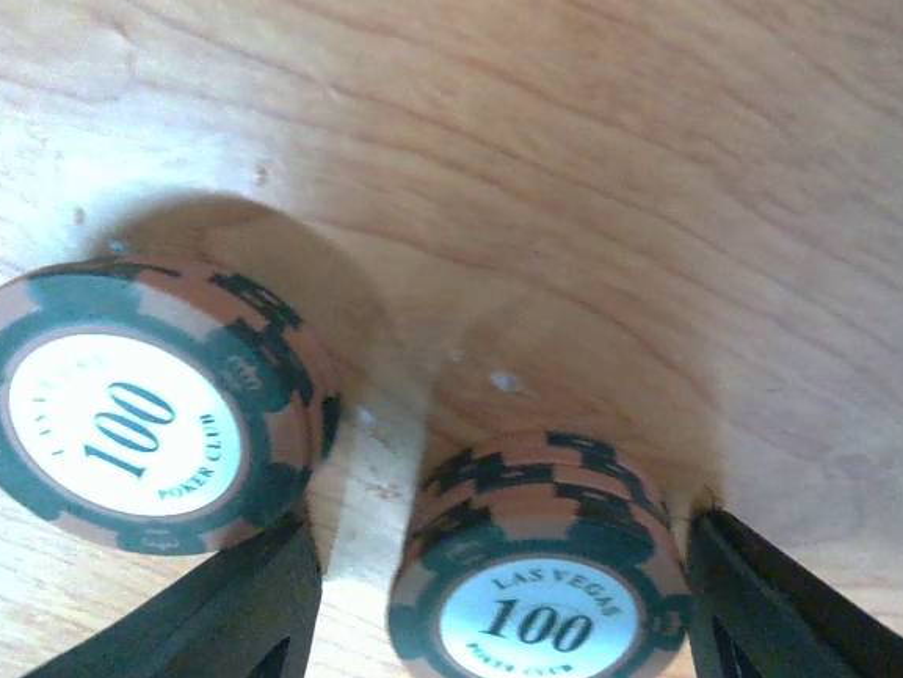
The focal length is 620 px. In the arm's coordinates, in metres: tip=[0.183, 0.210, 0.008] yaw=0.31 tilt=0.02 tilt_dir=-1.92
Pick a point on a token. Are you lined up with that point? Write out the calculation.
Token: pixel (165, 416)
Where the gripper would land: (498, 543)
Error right in the picture ≈ -0.037 m
Error up in the picture ≈ 0.033 m
Picture right, in the arm's axes = (cos(yaw), sin(yaw)) = (cos(0.31), sin(0.31)) = (0.952, 0.305)
Picture up, in the arm's axes = (-sin(yaw), cos(yaw)) = (-0.305, 0.952)
Move = error right × picture right + error up × picture up = -0.037 × (0.952, 0.305) + 0.033 × (-0.305, 0.952) = (-0.045, 0.020) m
Goal = tip + move = (0.183, 0.210) + (-0.045, 0.020) = (0.138, 0.230) m
Distance to move = √((-0.045)² + 0.020²) = 0.049 m
Lined up (within 0.02 m)? 0.049 ≥ 0.02, so no
